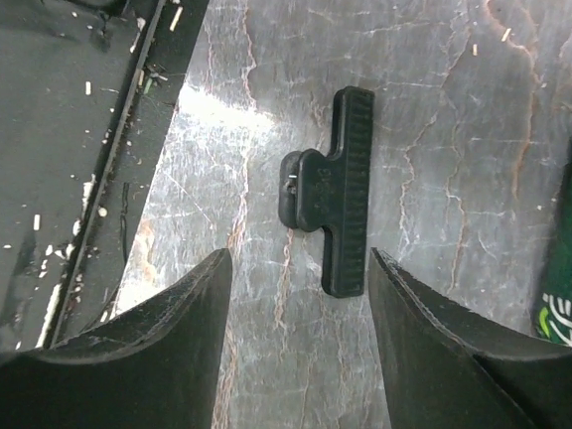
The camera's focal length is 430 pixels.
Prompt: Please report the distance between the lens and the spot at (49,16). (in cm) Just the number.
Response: 18.2

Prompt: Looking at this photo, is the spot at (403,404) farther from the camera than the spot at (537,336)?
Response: no

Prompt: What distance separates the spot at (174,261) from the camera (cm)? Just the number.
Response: 19.9

